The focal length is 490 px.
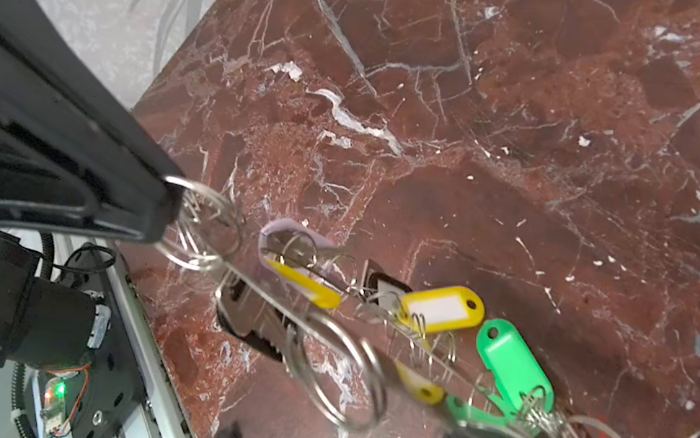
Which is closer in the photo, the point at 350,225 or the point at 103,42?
the point at 350,225

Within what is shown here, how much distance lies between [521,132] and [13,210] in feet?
0.87

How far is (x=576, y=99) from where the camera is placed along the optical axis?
28.4 cm

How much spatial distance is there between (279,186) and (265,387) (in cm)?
14.3

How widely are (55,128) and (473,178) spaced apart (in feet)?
0.82

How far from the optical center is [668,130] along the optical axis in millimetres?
251

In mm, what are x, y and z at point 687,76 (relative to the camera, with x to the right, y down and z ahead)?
(176, -70, 255)

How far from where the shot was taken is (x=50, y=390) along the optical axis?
1.439 feet

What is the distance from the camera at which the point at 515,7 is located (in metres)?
0.33

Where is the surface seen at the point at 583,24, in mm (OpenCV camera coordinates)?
(144, -113, 298)

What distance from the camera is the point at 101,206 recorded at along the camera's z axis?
0.314 feet

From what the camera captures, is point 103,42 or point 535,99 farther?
point 103,42

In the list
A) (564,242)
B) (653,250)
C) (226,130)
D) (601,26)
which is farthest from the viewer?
(226,130)

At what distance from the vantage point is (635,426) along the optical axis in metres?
0.22

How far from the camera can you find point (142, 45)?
64.5cm

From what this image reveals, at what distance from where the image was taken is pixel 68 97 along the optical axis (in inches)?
3.48

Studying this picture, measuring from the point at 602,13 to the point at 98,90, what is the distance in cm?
30.3

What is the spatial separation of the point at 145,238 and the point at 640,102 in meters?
0.26

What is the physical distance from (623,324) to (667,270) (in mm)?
31

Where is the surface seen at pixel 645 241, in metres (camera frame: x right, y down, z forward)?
(0.140, 0.009, 0.239)

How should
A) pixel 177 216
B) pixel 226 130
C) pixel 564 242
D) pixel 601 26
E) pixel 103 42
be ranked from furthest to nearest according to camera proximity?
1. pixel 103 42
2. pixel 226 130
3. pixel 601 26
4. pixel 564 242
5. pixel 177 216

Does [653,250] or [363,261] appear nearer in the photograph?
[653,250]

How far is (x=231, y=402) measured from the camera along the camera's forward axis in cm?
33.6
